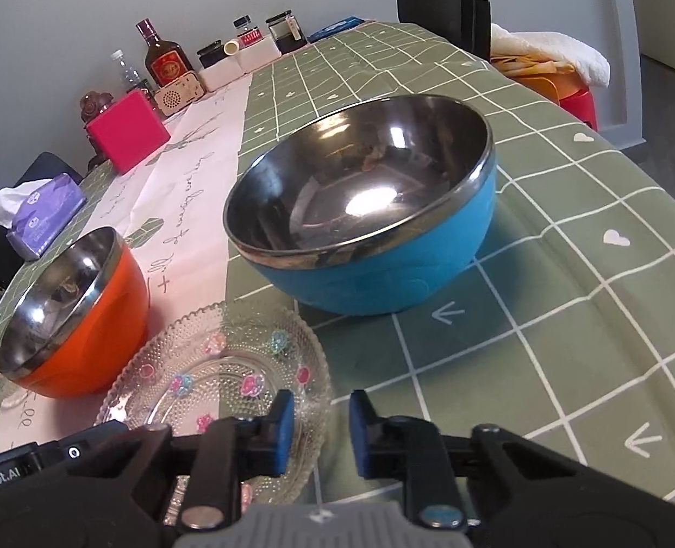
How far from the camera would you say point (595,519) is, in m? 0.046 m
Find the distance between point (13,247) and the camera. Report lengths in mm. 596 mm
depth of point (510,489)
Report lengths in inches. 2.3 in
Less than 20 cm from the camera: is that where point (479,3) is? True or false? false
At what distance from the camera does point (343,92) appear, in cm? 46.9 cm
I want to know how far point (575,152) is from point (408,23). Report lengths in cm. 59.2 cm
